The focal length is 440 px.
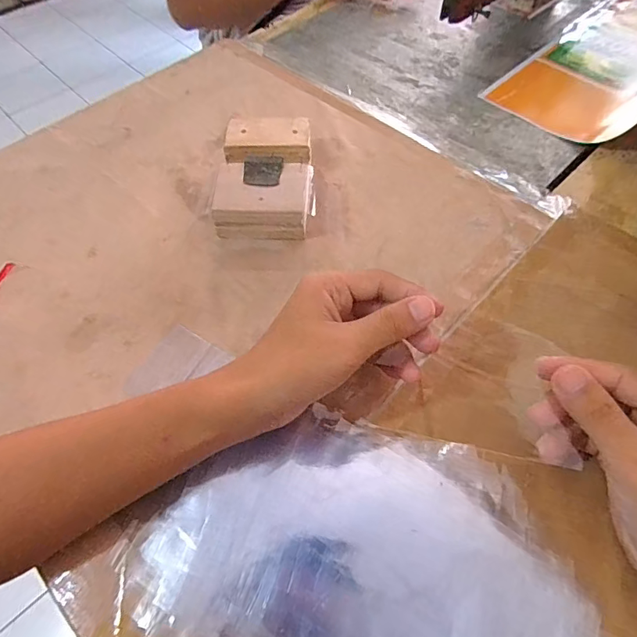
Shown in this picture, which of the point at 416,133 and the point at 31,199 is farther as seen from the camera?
the point at 416,133

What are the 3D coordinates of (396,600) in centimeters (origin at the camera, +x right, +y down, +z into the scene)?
(4.4, 15.8, 25.0)

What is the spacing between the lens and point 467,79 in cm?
55.4

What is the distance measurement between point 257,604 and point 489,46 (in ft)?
2.242

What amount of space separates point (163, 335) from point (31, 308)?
4.61 inches

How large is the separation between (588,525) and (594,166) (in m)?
0.362

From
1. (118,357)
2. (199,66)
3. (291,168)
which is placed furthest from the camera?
(199,66)

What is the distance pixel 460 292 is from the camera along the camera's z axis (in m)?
0.369

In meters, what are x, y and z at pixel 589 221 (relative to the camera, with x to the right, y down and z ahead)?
(0.252, -0.090, 0.414)

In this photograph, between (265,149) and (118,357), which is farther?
(265,149)

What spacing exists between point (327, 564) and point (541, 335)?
0.230 meters

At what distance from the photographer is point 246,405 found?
251 mm

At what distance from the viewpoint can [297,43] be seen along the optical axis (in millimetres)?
608

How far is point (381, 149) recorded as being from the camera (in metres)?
0.476

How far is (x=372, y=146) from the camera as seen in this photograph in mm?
478

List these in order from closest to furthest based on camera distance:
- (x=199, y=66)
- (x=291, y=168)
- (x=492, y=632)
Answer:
(x=492, y=632) → (x=291, y=168) → (x=199, y=66)

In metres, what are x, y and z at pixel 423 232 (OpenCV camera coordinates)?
(0.096, -0.079, 0.405)

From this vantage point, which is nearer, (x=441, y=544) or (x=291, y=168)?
(x=441, y=544)

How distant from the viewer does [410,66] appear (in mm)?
571

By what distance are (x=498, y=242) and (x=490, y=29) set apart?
0.419 meters

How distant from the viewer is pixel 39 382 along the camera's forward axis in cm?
33.3

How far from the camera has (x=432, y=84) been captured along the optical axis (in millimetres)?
549

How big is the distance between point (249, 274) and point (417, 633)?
0.279 metres
